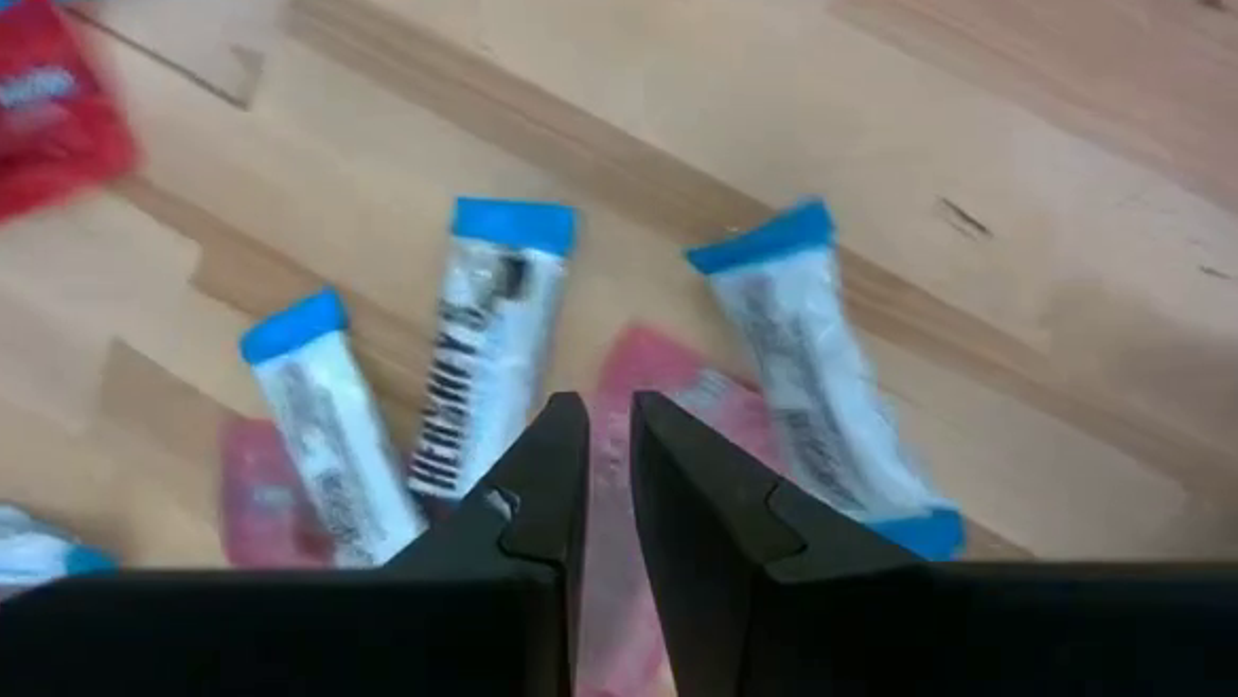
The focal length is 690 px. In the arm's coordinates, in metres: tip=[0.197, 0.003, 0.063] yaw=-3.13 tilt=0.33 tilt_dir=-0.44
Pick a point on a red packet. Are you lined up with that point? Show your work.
Red packet: pixel (5, 134)
Where the gripper would land: (679, 322)
Gap right in the picture ≈ -0.205 m
Gap up in the picture ≈ 0.047 m
Picture right, in the arm's axes = (cos(yaw), sin(yaw)) = (cos(-3.13), sin(-3.13)) = (-1.000, -0.012)
Picture up, in the arm's axes = (-sin(yaw), cos(yaw)) = (0.012, -1.000)
Move = gap right × picture right + gap up × picture up = -0.205 × (-1.000, -0.012) + 0.047 × (0.012, -1.000) = (0.206, -0.045) m
Goal = tip + move = (0.197, 0.003) + (0.206, -0.045) = (0.403, -0.042) m
Length of the move = √(0.206² + (-0.045)²) = 0.211 m
Lined up (within 0.02 m)? 0.211 ≥ 0.02, so no
